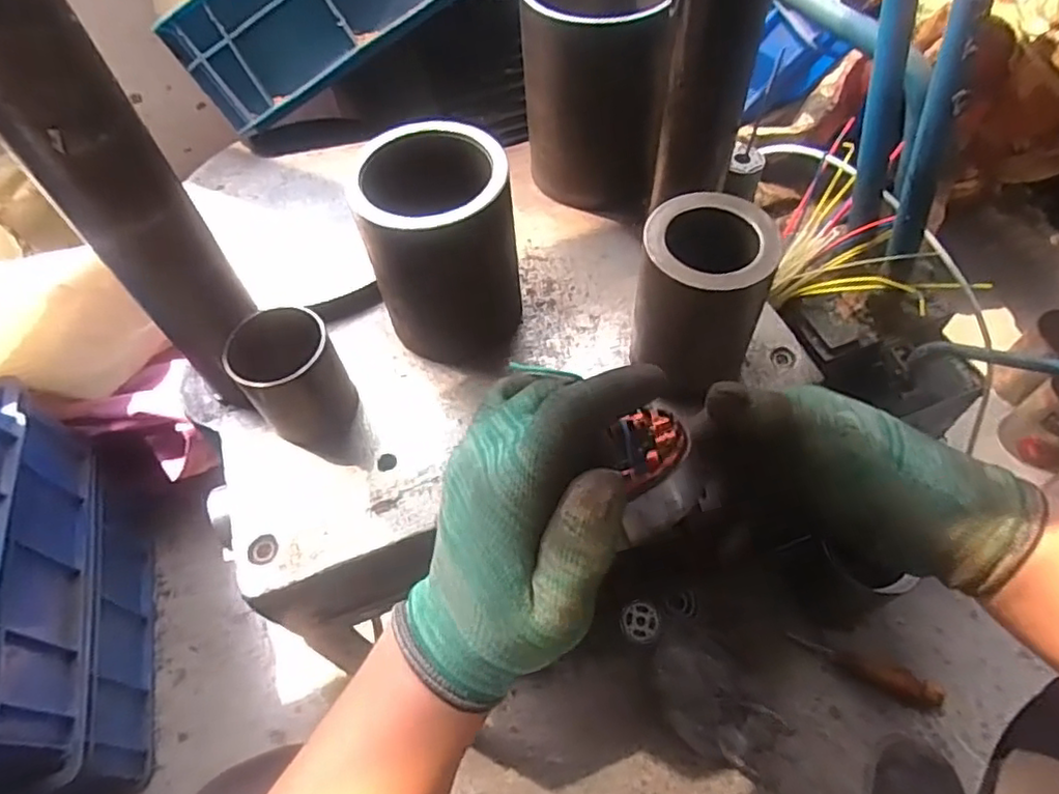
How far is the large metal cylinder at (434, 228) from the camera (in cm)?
50.1
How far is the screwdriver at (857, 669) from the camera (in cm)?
78.5
